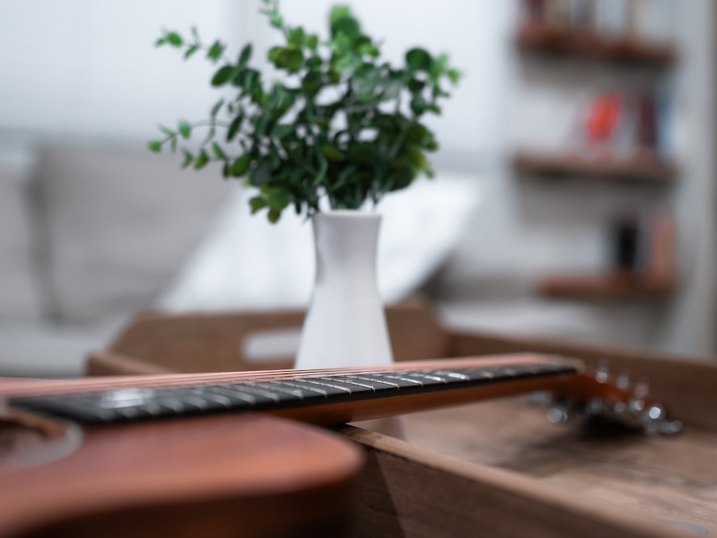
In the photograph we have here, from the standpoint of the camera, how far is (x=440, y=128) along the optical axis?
2.70m

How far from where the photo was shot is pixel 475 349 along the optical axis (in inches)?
42.4

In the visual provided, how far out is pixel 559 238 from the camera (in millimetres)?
2917

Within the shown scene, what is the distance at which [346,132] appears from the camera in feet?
2.20

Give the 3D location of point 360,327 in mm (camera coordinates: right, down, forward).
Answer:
(2, 52, 638)

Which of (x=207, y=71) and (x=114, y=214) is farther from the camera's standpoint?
(x=207, y=71)

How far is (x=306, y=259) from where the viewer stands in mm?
1904

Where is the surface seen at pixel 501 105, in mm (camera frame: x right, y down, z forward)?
(561, -644, 2804)

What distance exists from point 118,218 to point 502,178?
5.05ft

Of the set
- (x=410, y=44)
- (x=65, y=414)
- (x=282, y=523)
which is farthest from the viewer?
(x=410, y=44)

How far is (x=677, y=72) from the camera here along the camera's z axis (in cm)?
299

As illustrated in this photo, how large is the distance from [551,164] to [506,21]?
0.60 m

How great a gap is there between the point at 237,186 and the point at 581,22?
1.60 m

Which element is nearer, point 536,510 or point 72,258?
point 536,510

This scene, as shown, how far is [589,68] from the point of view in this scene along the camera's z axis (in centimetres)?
297

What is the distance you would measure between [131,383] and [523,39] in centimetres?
261

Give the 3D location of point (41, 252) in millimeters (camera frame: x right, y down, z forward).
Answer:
(-841, -43, 1893)

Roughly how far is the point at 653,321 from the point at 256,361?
252 centimetres

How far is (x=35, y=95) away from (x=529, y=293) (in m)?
1.86

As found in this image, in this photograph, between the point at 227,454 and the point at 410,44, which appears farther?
the point at 410,44

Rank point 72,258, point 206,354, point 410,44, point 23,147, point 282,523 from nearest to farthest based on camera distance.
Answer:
point 282,523 < point 206,354 < point 72,258 < point 23,147 < point 410,44

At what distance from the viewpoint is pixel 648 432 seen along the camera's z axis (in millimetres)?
790

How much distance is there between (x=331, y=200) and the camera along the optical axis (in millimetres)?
681
